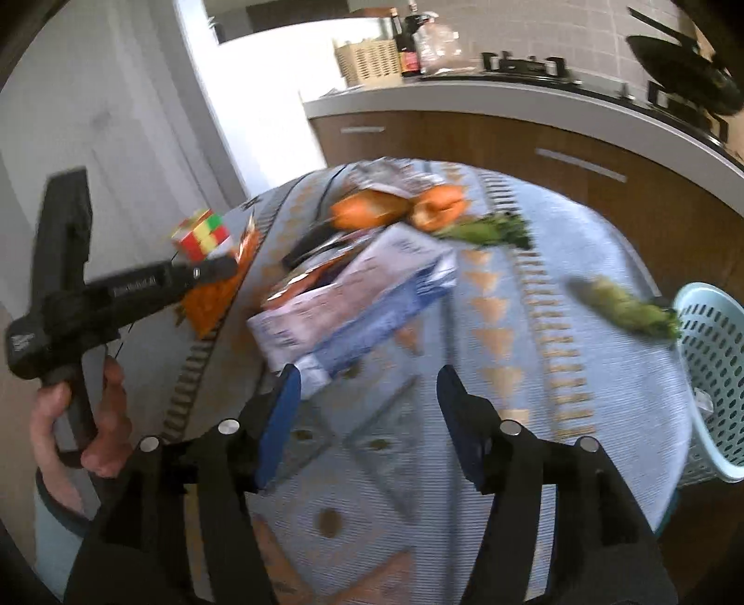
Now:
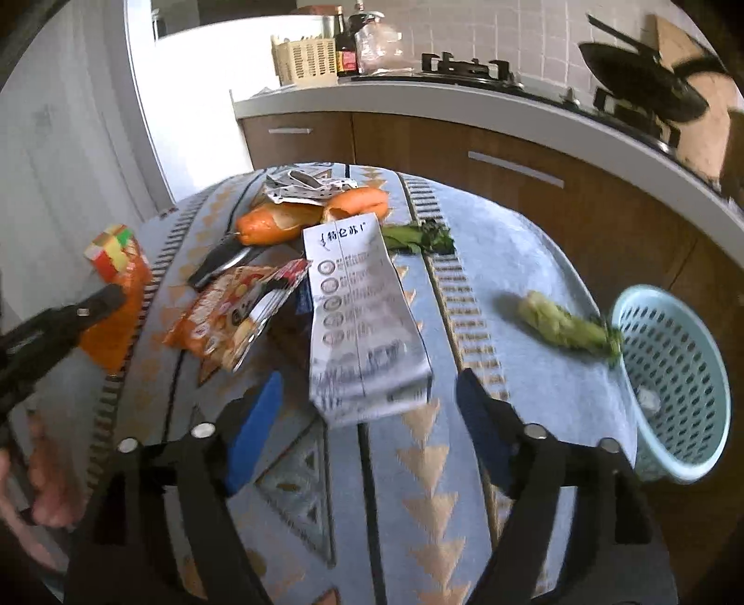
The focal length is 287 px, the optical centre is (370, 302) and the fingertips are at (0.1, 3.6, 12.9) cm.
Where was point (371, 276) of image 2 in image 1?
[458, 262]
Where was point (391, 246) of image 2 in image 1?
[474, 234]
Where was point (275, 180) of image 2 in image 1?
[365, 167]
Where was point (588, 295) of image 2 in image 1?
[652, 282]
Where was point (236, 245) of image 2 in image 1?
[329, 230]
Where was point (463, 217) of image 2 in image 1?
[537, 209]
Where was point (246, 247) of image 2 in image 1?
[339, 231]
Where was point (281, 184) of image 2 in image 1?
[372, 171]
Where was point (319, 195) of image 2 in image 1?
[405, 186]
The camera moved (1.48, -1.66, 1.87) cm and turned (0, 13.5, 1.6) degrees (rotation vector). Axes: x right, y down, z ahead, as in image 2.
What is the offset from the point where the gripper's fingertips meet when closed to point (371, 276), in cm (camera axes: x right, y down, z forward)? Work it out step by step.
In image 1: (458, 262)
Lens distortion: too large to triangulate
Depth by eye ≈ 15.9 cm
Right of the camera = (x - centre x) × depth / focal length = (371 - 370) × 15.9 / 287 = 0.1 cm
Down from the camera = (y - centre y) × depth / focal length = (276 - 302) × 15.9 / 287 = -1.4 cm
From the fingertips = (right, down, depth) - fingertips = (0.1, -1.4, 15.9) - (0.1, 3.6, 12.9) = (0.0, -5.0, 3.0) cm
Would closing now pinch that exact spot? no
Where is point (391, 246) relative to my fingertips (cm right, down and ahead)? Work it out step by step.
In image 1: (474, 234)
Lens distortion: too large to triangulate
Depth by eye ≈ 22.2 cm
Right of the camera = (x - centre x) × depth / focal length = (391 - 370) × 22.2 / 287 = 1.6 cm
Down from the camera = (y - centre y) × depth / focal length = (246 - 302) × 22.2 / 287 = -4.3 cm
From the fingertips = (right, down, depth) - fingertips = (1.6, -4.3, 22.2) - (0.1, 3.6, 12.9) = (1.5, -7.9, 9.3) cm
Would closing now pinch that exact spot? no
